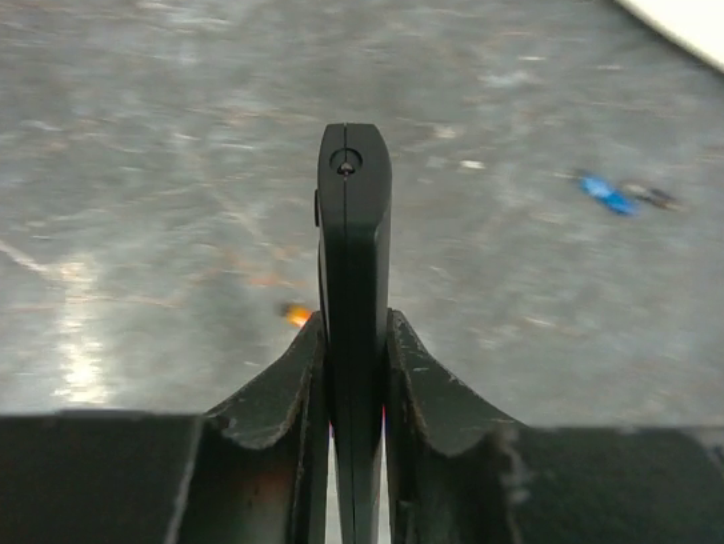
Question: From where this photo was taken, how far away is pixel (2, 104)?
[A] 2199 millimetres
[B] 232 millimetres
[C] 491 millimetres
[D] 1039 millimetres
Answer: [B] 232 millimetres

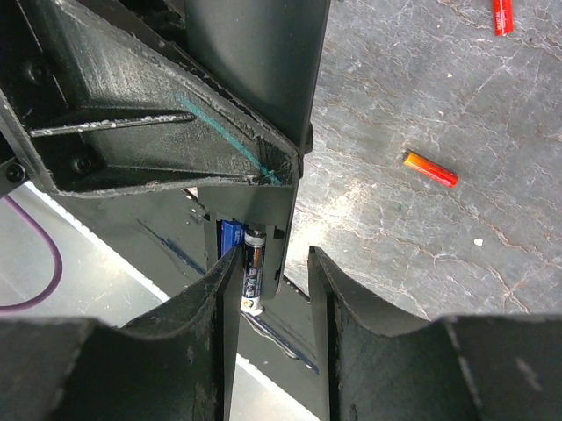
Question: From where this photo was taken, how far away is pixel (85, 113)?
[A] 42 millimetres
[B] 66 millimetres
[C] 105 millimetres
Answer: [C] 105 millimetres

